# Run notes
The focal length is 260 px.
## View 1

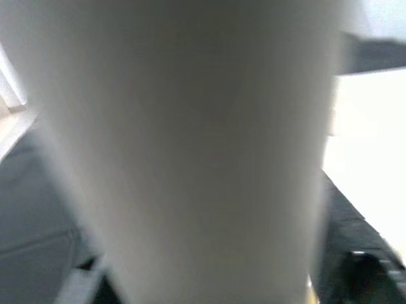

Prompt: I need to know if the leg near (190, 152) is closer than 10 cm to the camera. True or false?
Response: True

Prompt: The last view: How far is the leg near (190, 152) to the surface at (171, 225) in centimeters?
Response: 2.0

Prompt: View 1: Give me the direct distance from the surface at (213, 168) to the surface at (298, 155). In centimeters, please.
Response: 1.8

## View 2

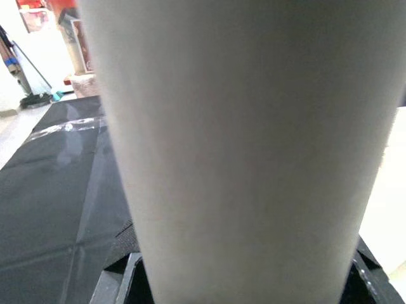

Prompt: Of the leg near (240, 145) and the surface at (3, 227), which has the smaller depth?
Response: leg near (240, 145)

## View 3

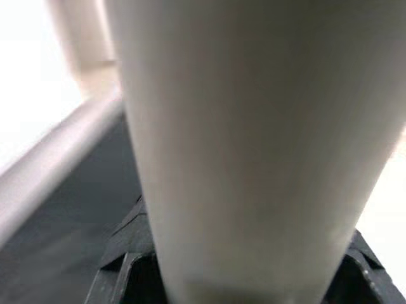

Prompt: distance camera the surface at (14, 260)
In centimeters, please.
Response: 20.1

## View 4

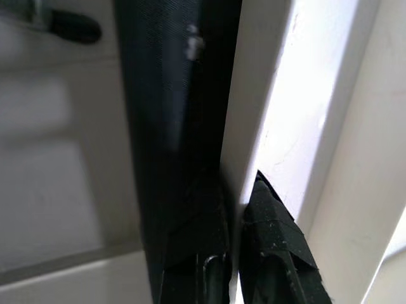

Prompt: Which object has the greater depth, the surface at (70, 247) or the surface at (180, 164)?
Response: surface at (70, 247)

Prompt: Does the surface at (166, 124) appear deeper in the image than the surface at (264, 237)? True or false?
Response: True

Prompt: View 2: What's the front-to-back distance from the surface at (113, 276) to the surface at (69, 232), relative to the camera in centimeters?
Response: 19.5

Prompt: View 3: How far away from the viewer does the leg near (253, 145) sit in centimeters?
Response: 3.9

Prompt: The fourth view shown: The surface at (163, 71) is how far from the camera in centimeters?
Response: 7.8

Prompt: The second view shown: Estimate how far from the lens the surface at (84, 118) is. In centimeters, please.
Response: 53.2

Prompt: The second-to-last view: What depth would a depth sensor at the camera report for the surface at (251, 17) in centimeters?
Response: 3.1

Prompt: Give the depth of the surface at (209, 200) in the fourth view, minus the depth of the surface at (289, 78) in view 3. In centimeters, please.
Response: 4.3

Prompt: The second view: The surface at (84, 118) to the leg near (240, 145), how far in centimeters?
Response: 55.6

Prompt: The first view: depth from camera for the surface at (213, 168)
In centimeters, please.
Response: 4.9

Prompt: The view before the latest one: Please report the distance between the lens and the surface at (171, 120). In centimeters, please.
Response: 4.1

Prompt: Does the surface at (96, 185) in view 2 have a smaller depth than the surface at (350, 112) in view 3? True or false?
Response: False

